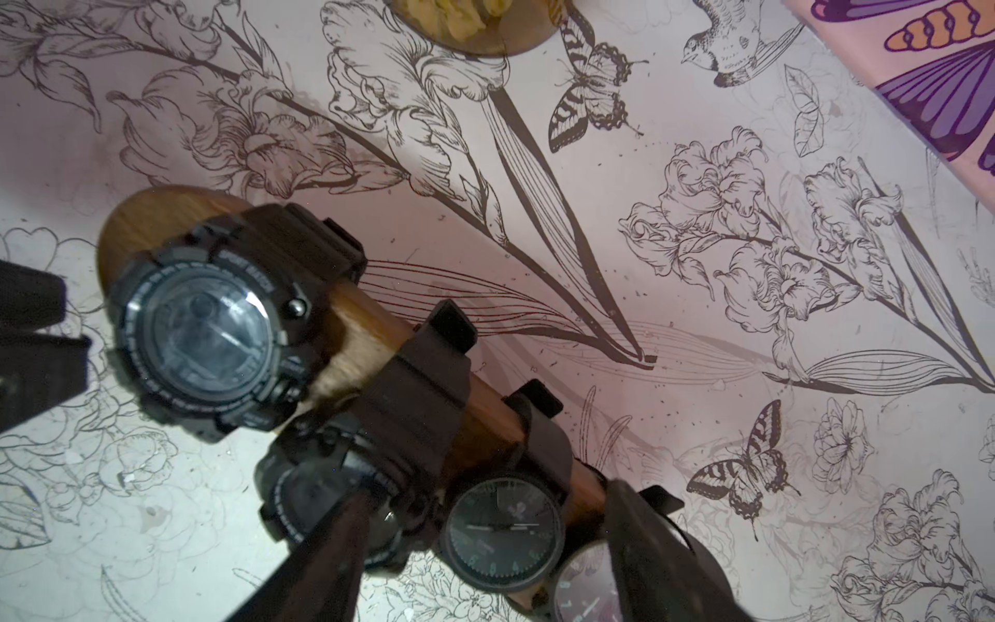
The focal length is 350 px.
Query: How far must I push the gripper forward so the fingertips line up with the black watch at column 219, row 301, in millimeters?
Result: Approx. 17 mm
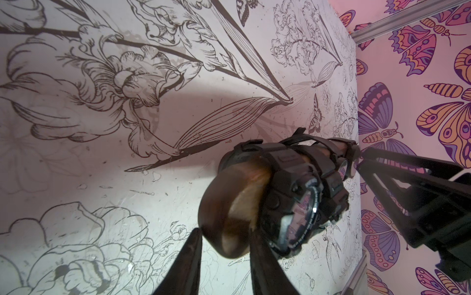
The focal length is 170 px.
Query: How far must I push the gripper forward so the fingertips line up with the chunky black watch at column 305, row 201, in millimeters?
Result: Approx. 10 mm
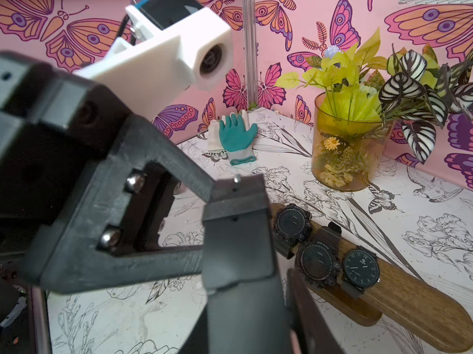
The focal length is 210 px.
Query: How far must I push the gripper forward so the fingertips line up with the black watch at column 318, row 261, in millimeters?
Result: Approx. 119 mm
